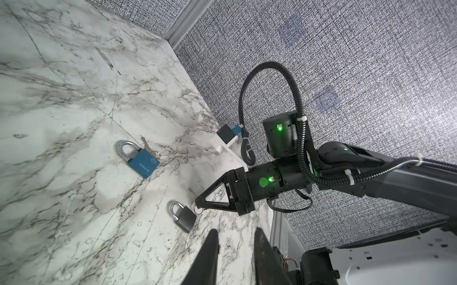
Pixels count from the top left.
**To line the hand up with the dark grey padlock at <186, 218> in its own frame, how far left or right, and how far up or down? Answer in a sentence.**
In the end effector's frame, pointing the fingers straight at the dark grey padlock at <186, 218> calls for a shift of 8.1 centimetres left and 13.8 centimetres down.

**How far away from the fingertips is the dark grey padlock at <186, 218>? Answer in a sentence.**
The dark grey padlock at <186, 218> is 20.8 centimetres away.

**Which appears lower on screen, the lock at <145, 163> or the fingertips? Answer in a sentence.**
In the 2D image, the fingertips appear lower than the lock at <145, 163>.

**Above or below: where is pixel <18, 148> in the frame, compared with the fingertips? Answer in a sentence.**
Pixel <18, 148> appears above the fingertips in the frame.

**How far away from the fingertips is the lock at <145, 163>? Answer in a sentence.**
The lock at <145, 163> is 21.5 centimetres away.

